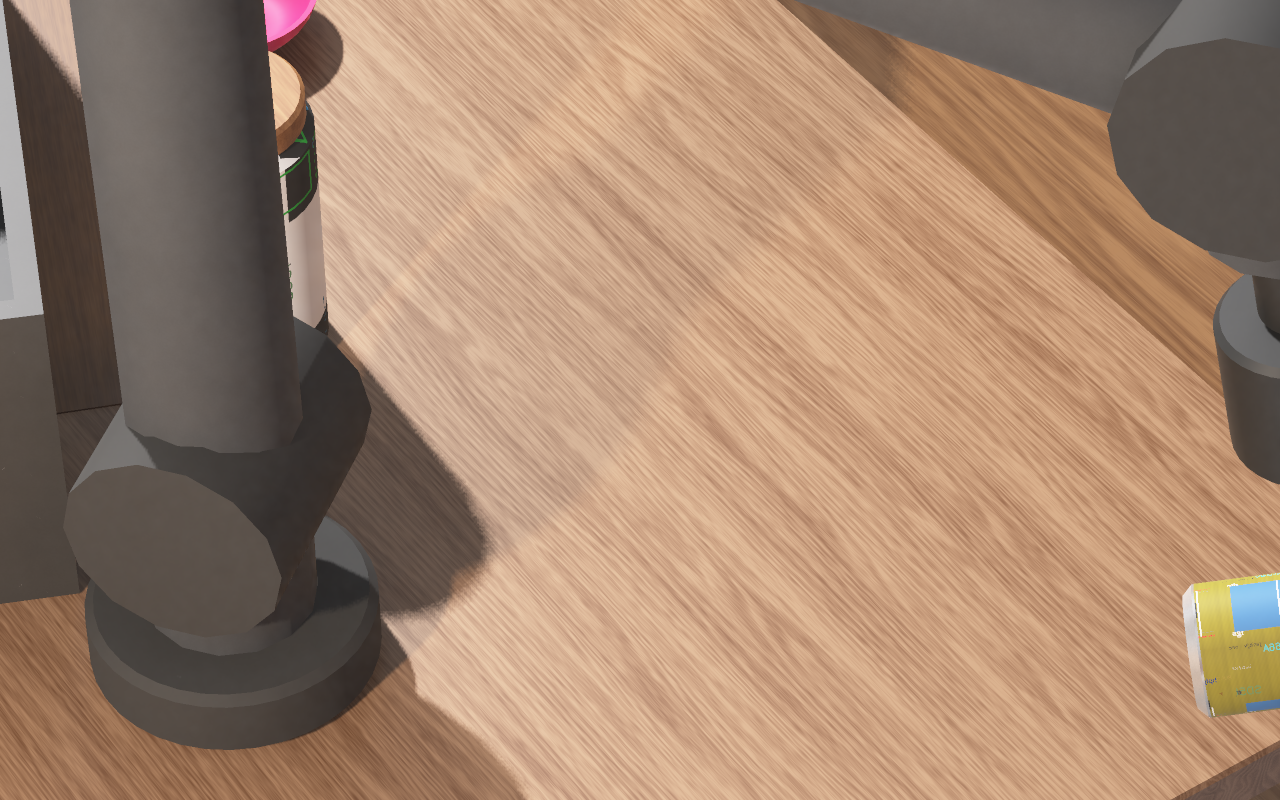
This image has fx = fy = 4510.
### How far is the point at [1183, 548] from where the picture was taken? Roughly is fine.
2.0 metres

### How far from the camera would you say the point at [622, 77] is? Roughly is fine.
2.3 metres

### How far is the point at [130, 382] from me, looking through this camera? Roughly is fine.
1.9 metres

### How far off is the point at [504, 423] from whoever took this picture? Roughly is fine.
2.1 metres

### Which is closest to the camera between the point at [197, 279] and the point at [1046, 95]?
the point at [197, 279]

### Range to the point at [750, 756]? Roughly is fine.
2.0 metres

